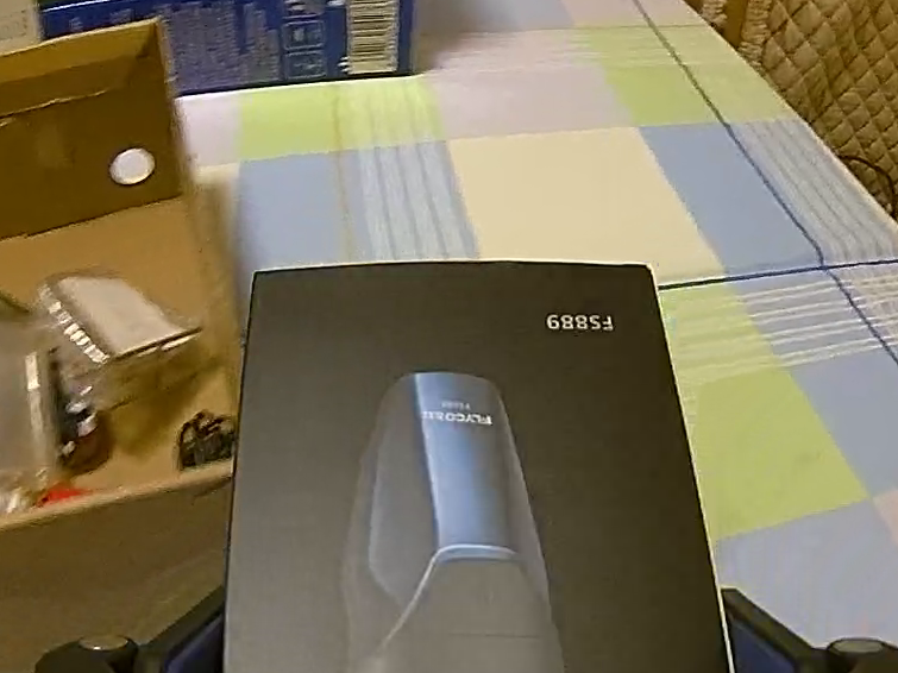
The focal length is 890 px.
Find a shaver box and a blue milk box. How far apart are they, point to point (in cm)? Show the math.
Shaver box: pixel (477, 633), depth ≈ 12.4 cm
Blue milk box: pixel (232, 32), depth ≈ 59.9 cm
Offset in the image plane ≈ 34.7 cm
Depth offset = 59.9 - 12.4 = 47.5 cm
Total distance = √(offset in the image plane² + depth offset²) = √(34.7² + 47.5²) = 58.8 cm
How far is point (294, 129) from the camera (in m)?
0.602
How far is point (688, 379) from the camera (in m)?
0.465
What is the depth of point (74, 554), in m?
0.242
